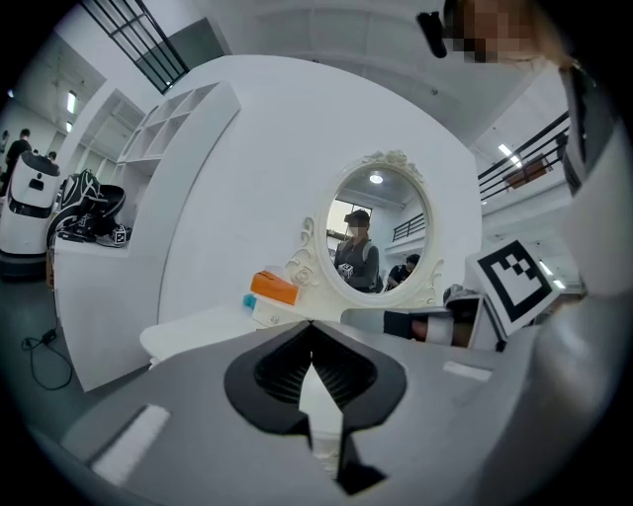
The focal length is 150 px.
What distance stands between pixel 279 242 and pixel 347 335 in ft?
1.857

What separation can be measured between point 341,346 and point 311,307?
0.469 metres

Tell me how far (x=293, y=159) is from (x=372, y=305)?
73.9 centimetres

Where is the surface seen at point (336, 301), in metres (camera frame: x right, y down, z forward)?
(0.090, 0.187, 0.546)

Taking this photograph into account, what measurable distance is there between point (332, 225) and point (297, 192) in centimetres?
22.4

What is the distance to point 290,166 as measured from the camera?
65.2 cm

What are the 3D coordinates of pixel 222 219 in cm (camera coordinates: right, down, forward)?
(-44.7, -16.2, 66.1)

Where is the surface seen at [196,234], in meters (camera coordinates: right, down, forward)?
(-0.615, -0.095, 0.670)

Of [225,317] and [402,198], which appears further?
[402,198]

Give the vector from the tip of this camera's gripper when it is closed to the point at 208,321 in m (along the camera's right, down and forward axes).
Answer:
(-0.299, 0.139, 0.234)

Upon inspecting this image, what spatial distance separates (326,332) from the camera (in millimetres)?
88

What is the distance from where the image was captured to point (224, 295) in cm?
61.7

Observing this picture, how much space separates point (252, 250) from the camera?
626mm

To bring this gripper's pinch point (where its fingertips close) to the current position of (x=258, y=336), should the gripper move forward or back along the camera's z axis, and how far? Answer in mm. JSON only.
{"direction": "back", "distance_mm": 30}

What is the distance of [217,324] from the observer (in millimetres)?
349

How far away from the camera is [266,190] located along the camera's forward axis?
651 millimetres

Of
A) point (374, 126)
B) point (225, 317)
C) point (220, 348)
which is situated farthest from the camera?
point (374, 126)

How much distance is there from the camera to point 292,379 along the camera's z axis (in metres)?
0.079

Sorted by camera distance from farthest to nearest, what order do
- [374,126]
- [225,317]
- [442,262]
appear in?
[374,126] > [442,262] > [225,317]

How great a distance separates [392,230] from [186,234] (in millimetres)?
1046

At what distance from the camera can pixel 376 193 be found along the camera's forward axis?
61.6 centimetres

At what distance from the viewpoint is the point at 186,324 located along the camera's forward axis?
0.944ft

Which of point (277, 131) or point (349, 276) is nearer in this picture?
point (349, 276)

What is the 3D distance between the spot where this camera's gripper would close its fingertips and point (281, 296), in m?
0.375

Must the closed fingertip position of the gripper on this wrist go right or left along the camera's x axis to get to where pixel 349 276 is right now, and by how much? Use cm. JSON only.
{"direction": "right", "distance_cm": 13.2}
